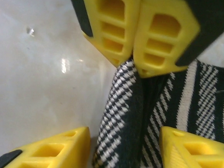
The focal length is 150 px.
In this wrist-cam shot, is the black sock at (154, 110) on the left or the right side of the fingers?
Right.

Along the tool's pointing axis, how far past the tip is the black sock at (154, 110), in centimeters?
1.8 cm.

